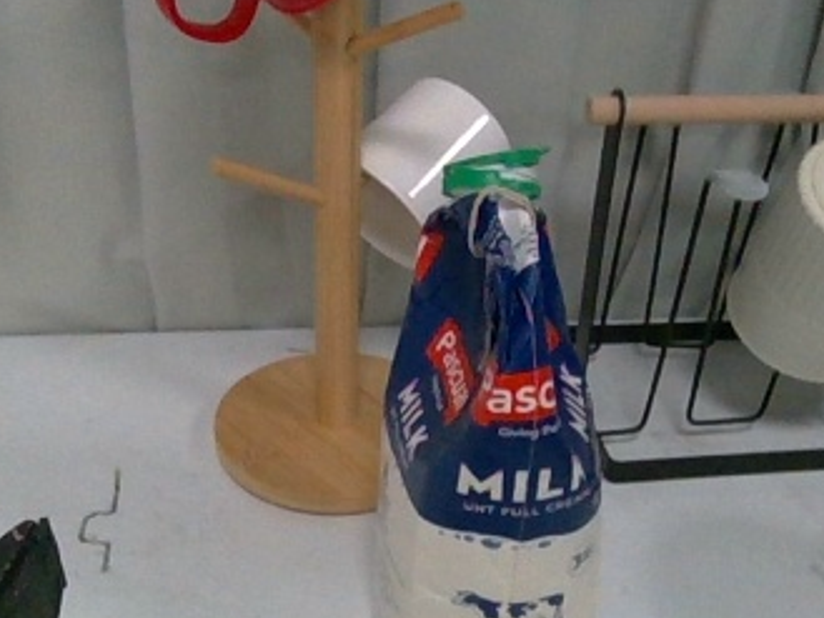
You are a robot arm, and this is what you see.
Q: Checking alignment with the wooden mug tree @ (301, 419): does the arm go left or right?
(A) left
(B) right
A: (A)
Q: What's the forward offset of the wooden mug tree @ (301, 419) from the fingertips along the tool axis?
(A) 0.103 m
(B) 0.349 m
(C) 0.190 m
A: (B)
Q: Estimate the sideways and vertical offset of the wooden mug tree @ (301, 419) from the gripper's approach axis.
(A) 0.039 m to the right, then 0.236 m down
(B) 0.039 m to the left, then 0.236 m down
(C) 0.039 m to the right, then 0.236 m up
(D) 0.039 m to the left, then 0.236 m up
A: (B)
